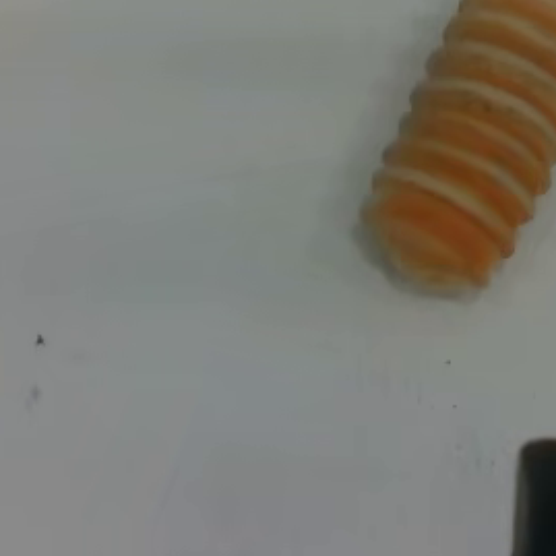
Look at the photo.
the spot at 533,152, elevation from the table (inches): 1.3
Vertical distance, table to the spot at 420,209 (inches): 1.4
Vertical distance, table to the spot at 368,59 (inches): 0.0
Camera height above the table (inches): 17.8
